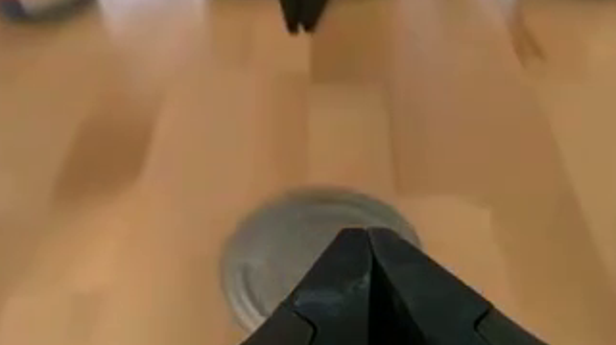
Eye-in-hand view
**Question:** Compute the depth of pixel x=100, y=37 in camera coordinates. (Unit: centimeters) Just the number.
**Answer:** 45.5

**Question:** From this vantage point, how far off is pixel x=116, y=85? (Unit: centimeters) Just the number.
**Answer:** 41.1

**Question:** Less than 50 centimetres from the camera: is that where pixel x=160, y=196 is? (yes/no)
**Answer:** yes

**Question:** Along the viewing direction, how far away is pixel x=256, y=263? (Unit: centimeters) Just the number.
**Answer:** 30.1

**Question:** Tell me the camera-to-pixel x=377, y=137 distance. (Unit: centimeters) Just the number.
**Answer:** 36.5

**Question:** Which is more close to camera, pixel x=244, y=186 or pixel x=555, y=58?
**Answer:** pixel x=244, y=186

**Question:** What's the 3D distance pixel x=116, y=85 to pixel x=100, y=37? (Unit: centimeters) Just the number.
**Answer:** 6.6

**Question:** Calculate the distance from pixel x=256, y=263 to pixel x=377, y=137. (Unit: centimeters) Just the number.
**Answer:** 11.2

